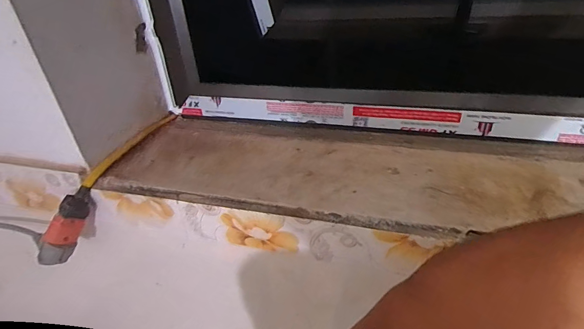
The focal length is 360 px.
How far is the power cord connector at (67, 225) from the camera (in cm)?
41.2
